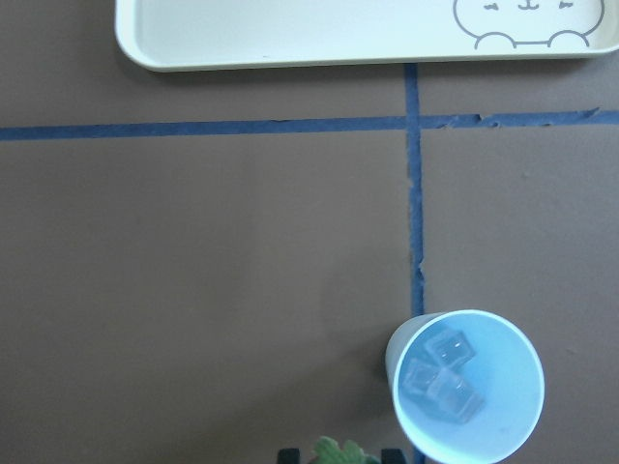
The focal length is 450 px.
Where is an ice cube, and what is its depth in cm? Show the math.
Pixel: (450, 348)
Edges: (439, 334), (460, 366)
Size in the image = sqrt((460 - 439)^2 + (366 - 334)^2) = 38 px
Real size: about 2.3 cm
Distance from the camera = focal length * real size / size in the image = 450 * 2.3 / 38 = 27.2 cm
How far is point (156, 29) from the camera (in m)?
0.293
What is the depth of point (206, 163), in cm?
28.7
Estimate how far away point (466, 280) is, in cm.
28.1
